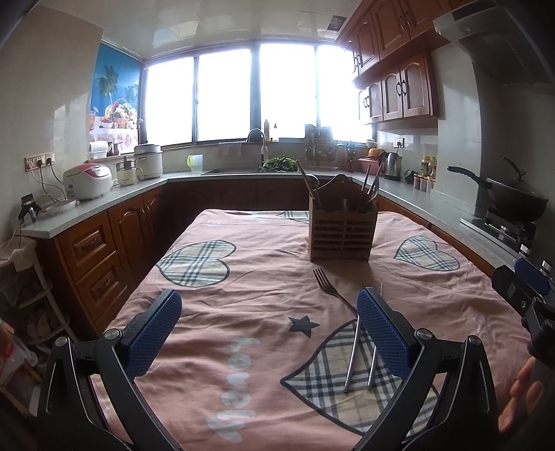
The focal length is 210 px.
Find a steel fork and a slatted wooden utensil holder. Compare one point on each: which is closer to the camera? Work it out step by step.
Steel fork: pixel (331, 290), depth ≈ 36.0 cm
Slatted wooden utensil holder: pixel (342, 231), depth ≈ 43.6 cm
Comparison: 36.0 < 43.6
Closer: steel fork
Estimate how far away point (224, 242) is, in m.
0.545
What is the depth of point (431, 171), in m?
1.114
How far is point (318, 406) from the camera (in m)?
0.162
